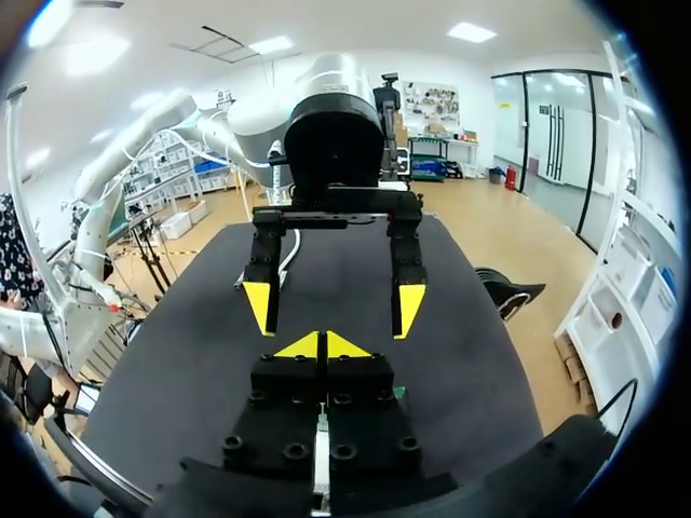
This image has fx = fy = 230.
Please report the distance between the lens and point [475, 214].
7.6 ft
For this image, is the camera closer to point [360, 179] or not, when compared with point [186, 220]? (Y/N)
Y
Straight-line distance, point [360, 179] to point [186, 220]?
10.7 ft
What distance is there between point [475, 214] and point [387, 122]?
4.9 ft
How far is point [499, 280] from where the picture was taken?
2.1 ft
